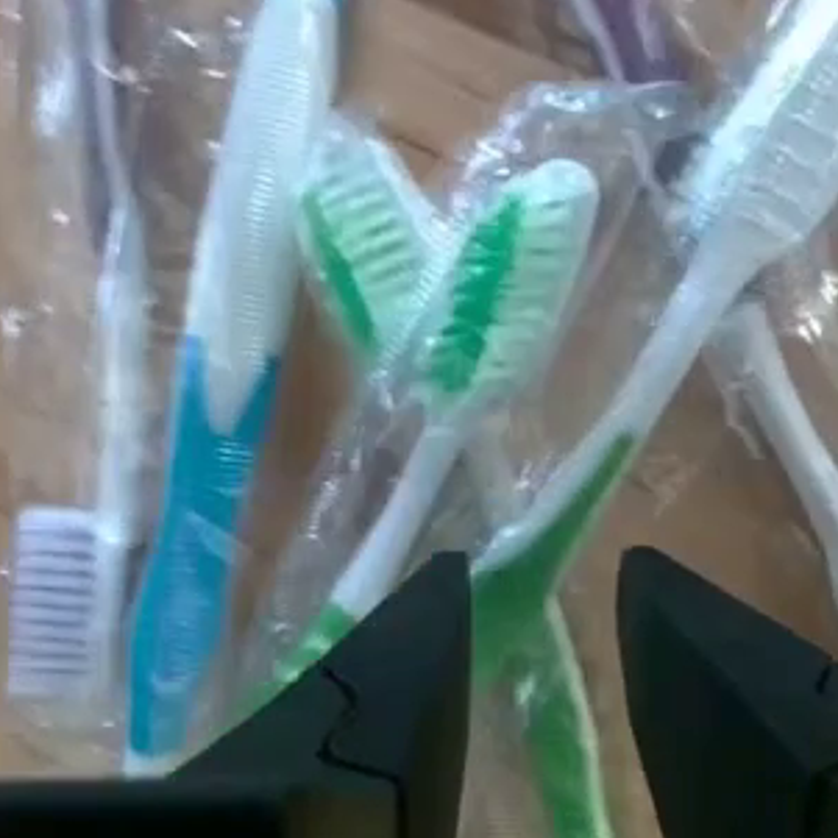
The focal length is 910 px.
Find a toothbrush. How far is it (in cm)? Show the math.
Position in the image: (240, 285)
Edges: (183, 340), (276, 357)
Size in the image = √((276 − 183)² + (357 − 340)²) = 95 px
True size ≈ 1.3 cm
Depth = focal length × true size / size in the image = 910 × 1.3 / 95 = 12.5 cm
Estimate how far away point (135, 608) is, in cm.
13.4
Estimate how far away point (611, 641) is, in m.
0.126
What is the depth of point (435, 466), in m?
0.115
